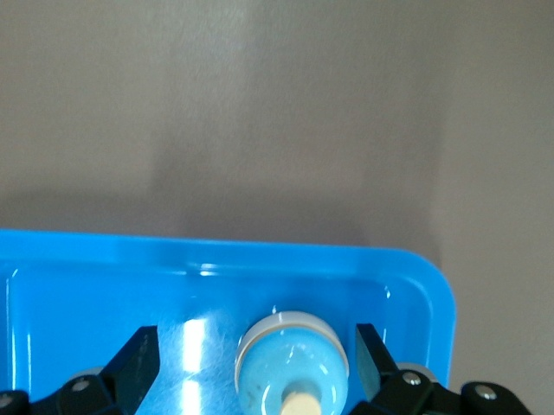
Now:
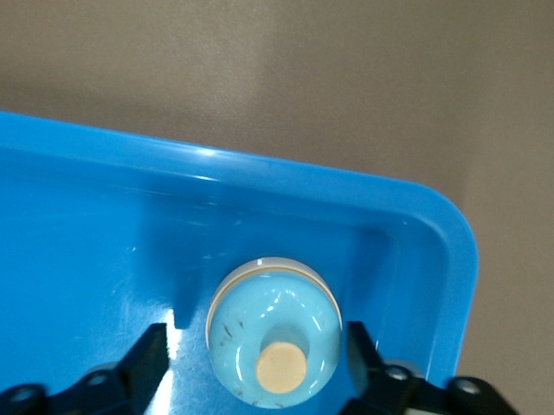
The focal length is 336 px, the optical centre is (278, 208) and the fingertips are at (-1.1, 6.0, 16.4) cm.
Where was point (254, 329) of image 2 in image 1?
[276, 382]
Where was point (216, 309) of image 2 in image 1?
[243, 363]
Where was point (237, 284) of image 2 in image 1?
[258, 341]
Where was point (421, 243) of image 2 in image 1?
[407, 292]
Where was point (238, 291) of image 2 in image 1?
[259, 348]
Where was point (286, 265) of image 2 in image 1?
[296, 319]
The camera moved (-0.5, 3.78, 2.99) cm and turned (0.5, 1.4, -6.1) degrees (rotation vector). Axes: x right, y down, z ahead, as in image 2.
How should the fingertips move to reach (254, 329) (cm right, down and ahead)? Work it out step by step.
Match in image 1: (276, 382)
Lens distortion: small
Without the rotation = (276, 382) rotated by (-0.5, -1.4, 6.1) degrees = (249, 384)
Parallax in y = 384 - 329 = 55 px
Pixels from centre = 384 - 208 = 176 px
Depth = (focal length · move down - pixels from centre · move ahead) / parallax = (336 · 3.78 - 176 · 2.99) / 55 = (1270.08 - 526.24) / 55 = 743.84 / 55 = 13.5 cm
Right of the camera = (x - centre x) · depth / focal length = (254 - 278) · 13.5 / 336 = -1.0 cm
Down from the camera = (y - centre y) · depth / focal length = (329 - 208) · 13.5 / 336 = 4.9 cm
From the fingertips = (right, down, depth) - fingertips = (-1.0, 4.9, 13.5) - (-1.1, 6.0, 16.4) = (0.1, -1.1, -2.9) cm
Between the fingers? maybe
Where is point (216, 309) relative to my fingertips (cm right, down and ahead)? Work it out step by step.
Match in image 1: (243, 363)
Lens distortion: small
Without the rotation = (243, 363) rotated by (-0.5, -1.4, 6.1) degrees = (218, 362)
Parallax in y = 362 - 309 = 53 px
Pixels from centre = 362 - 208 = 154 px
Depth = (focal length · move down - pixels from centre · move ahead) / parallax = (336 · 3.78 - 154 · 2.99) / 53 = (1270.08 - 460.46) / 53 = 809.62 / 53 = 15.3 cm
Right of the camera = (x - centre x) · depth / focal length = (216 - 278) · 15.3 / 336 = -2.8 cm
Down from the camera = (y - centre y) · depth / focal length = (309 - 208) · 15.3 / 336 = 4.6 cm
From the fingertips = (right, down, depth) - fingertips = (-2.8, 4.6, 15.3) - (-1.1, 6.0, 16.4) = (-1.7, -1.4, -1.1) cm
Between the fingers? maybe
